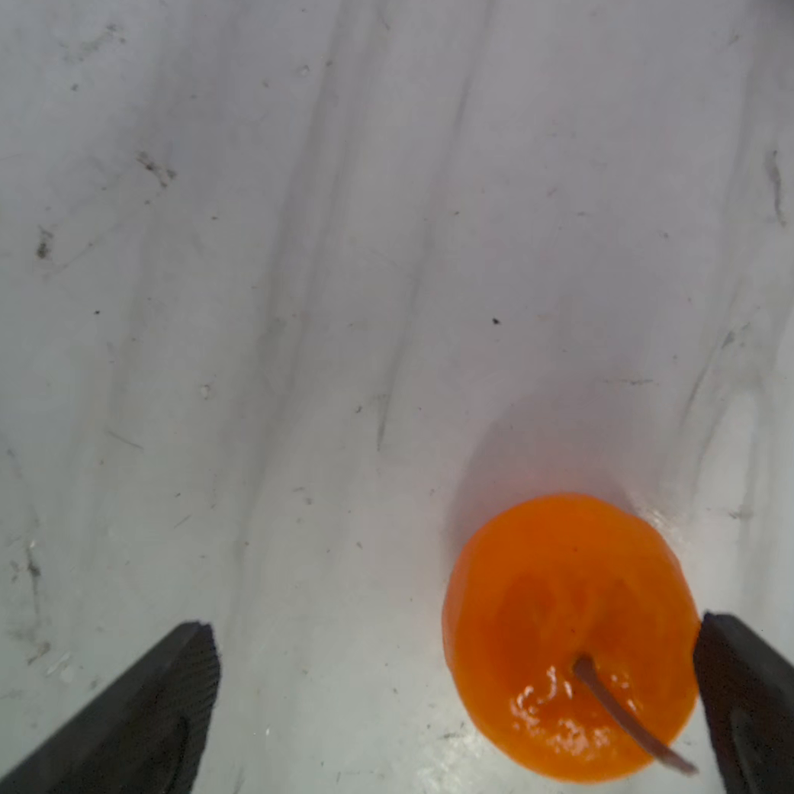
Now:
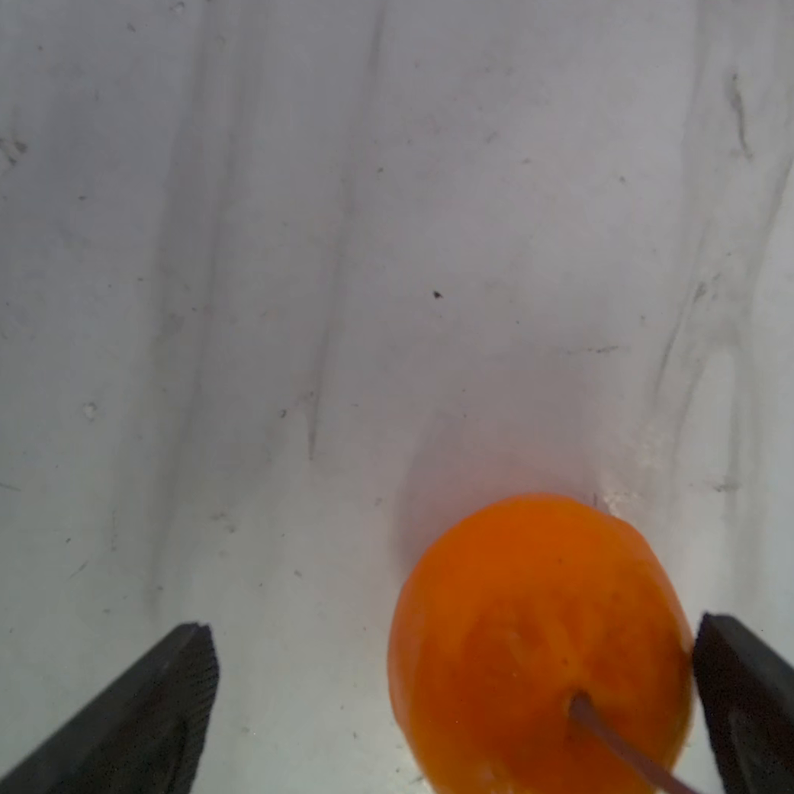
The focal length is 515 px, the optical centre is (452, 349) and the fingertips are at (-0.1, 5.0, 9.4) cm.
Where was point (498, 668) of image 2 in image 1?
[521, 633]
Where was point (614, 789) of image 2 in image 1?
[607, 740]
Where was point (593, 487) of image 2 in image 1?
[619, 500]
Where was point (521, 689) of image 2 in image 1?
[537, 650]
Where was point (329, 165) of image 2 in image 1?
[414, 205]
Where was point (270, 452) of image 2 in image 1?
[345, 441]
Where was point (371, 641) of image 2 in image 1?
[416, 610]
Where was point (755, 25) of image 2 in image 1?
out of view
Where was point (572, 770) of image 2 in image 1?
[574, 721]
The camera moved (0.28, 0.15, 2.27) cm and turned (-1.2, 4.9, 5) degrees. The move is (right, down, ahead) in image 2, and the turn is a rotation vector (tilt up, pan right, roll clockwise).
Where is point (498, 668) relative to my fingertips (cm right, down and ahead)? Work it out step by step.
Same point in image 1: (521, 633)
Lens distortion: small
Without the rotation = (521, 633) rotated by (1.2, -4.9, -5) degrees = (500, 611)
Disparity in y = 611 - 668 = -57 px
Pixels from centre = 611 - 349 = 262 px
Depth = (focal length · move down - pixels from centre · move ahead) / disparity = (515 · 0.15 - 262 · 2.27) / (-57) = (77.25 - 594.74) / (-57) = -517.49 / (-57) = 9.1 cm
Right of the camera ≈ 0.8 cm
Down from the camera ≈ 5.3 cm
From the fingertips = (right, down, depth) - fingertips = (0.8, 5.3, 9.1) - (-0.1, 5.0, 9.4) = (0.9, 0.3, -0.3) cm
Would the fingertips close on that exact spot? yes
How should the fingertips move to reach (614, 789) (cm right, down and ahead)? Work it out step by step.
Same point in image 1: (607, 740)
Lens distortion: small
Without the rotation = (607, 740) rotated by (1.2, -4.9, -5) degrees = (590, 702)
Disparity in y = 702 - 789 = -87 px
Pixels from centre = 702 - 349 = 353 px
Depth = (focal length · move down - pixels from centre · move ahead) / disparity = (515 · 0.15 - 353 · 2.27) / (-87) = (77.25 - 801.31) / (-87) = -724.06 / (-87) = 8.3 cm
Right of the camera ≈ 2.6 cm
Down from the camera ≈ 6.7 cm
From the fingertips = (right, down, depth) - fingertips = (2.6, 6.7, 8.3) - (-0.1, 5.0, 9.4) = (2.7, 1.7, -1.1) cm
Would the fingertips close on that exact spot? maybe
